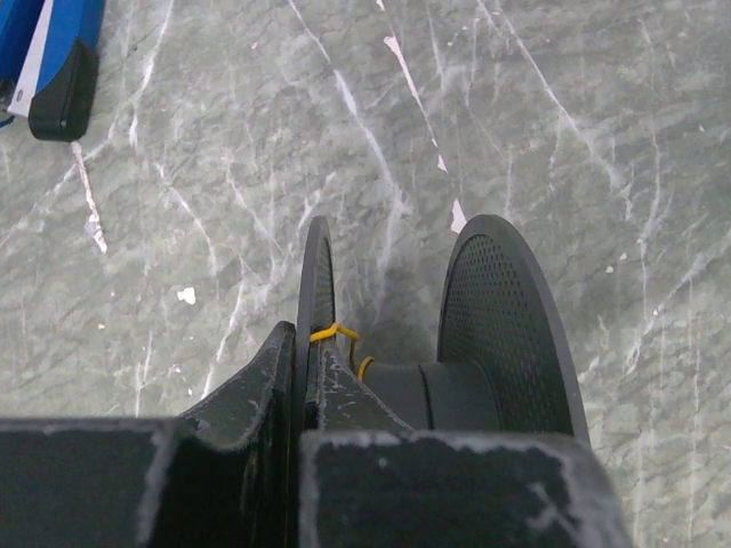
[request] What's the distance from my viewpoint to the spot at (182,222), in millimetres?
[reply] 315
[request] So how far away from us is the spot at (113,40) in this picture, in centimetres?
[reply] 32.2
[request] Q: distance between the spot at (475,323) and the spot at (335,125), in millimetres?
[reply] 184
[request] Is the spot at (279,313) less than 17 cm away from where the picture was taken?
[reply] No.
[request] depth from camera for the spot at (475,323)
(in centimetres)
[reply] 17.9
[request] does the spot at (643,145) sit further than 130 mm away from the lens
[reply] Yes.
